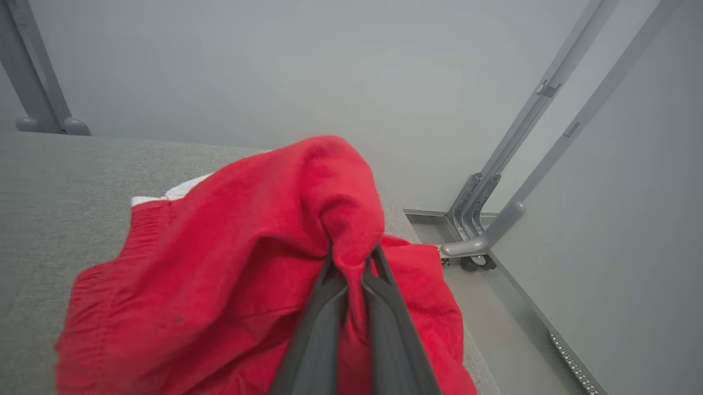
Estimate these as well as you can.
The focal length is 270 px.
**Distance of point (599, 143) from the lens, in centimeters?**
53.3 cm

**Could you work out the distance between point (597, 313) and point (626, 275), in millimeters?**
93 mm

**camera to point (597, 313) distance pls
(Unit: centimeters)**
51.2 cm

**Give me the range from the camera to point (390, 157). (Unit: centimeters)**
71.0 cm

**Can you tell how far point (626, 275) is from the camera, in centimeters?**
47.3 cm

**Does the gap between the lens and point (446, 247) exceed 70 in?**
No

